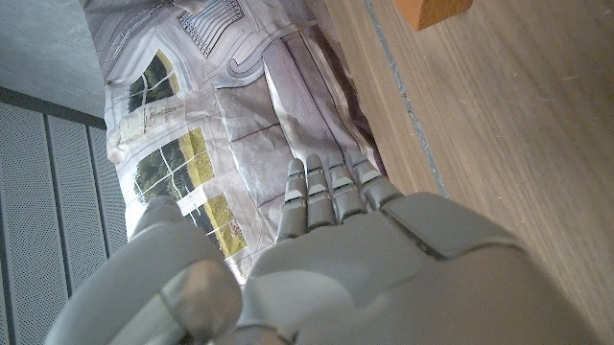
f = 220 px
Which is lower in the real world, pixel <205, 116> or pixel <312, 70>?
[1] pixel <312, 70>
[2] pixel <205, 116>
1
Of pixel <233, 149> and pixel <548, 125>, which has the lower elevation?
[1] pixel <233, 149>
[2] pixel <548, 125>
2
